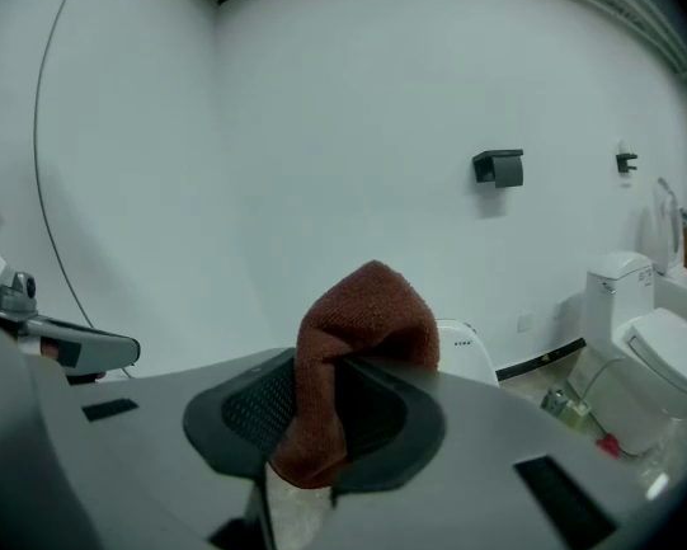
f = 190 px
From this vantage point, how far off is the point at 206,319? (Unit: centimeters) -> about 59.5 cm
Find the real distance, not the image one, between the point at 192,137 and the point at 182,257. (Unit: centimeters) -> about 51.6 cm
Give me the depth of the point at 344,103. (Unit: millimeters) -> about 586 mm
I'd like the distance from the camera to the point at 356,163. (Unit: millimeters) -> about 663 mm
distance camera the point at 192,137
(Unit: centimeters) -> about 52.9 cm
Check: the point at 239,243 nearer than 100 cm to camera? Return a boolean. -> true
